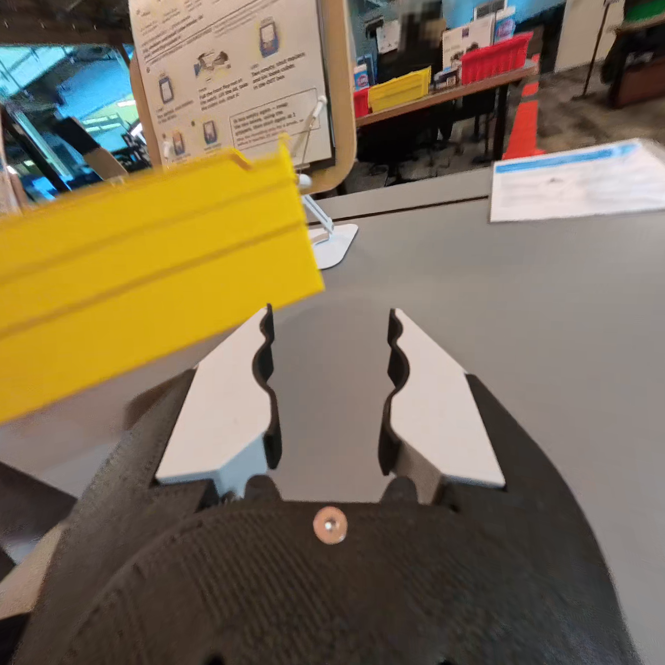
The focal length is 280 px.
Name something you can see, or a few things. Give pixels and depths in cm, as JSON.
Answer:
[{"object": "printed sheet", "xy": [582, 184], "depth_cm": 43.5}]

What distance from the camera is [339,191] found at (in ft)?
6.955

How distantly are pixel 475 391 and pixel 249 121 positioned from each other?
431mm

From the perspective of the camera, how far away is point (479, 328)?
0.916 feet

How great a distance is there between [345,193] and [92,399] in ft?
7.087

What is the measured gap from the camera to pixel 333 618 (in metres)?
0.040

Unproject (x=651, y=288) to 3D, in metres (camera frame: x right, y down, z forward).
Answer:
(0.296, -0.041, 0.259)

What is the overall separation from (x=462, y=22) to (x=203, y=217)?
7.681 metres

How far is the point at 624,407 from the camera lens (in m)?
0.192

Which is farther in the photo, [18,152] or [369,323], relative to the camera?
[18,152]

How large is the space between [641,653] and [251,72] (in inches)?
22.14

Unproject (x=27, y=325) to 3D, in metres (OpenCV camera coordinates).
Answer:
(-0.180, -0.004, 0.164)

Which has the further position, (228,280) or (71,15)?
(71,15)

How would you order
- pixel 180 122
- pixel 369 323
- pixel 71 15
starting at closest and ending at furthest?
pixel 369 323 < pixel 180 122 < pixel 71 15

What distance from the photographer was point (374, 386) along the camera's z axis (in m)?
0.262

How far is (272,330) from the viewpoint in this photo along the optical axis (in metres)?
0.126

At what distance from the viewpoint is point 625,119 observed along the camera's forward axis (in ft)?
8.512

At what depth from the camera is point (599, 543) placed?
148 mm
